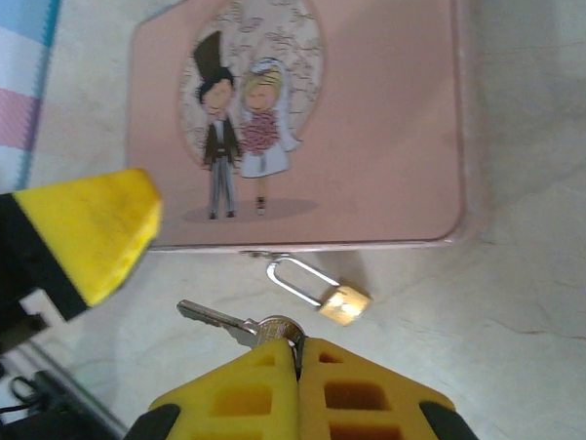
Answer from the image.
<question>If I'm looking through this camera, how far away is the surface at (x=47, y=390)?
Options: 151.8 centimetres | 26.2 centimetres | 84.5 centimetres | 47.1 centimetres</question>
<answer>47.1 centimetres</answer>
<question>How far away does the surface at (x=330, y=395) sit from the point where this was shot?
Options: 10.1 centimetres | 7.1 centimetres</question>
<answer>7.1 centimetres</answer>
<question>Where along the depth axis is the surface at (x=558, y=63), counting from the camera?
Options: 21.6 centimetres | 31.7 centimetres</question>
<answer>21.6 centimetres</answer>
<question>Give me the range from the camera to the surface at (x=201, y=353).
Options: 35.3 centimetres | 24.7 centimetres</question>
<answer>35.3 centimetres</answer>
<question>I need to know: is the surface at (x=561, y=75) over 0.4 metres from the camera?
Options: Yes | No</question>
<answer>No</answer>
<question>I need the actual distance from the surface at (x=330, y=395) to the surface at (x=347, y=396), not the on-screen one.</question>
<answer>0.3 centimetres.</answer>
